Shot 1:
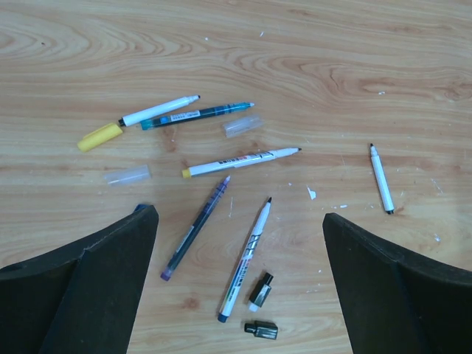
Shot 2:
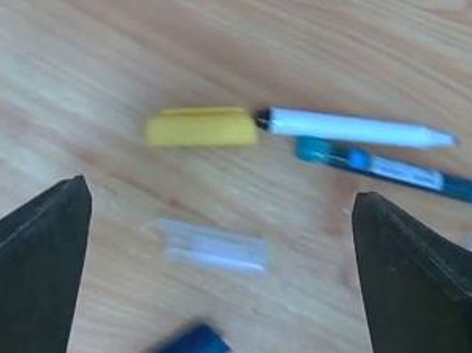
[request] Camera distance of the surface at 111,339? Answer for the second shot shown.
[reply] The surface at 111,339 lies at roughly 24.1 centimetres from the camera.
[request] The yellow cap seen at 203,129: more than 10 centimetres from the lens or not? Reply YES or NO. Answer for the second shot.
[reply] YES
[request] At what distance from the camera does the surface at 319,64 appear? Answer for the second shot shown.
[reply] The picture puts the surface at 319,64 at a depth of 25.0 centimetres.
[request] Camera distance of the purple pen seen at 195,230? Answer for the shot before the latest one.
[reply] From the lens, the purple pen seen at 195,230 is about 28.8 centimetres away.
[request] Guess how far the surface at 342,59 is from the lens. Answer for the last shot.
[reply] From where the picture was taken, the surface at 342,59 is about 25.2 centimetres away.
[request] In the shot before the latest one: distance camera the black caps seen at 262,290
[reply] The black caps seen at 262,290 are at a depth of 29.3 centimetres.
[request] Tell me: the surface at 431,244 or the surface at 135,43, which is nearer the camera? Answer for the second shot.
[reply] Between the surface at 431,244 and the surface at 135,43, the one more in the foreground is the surface at 431,244.
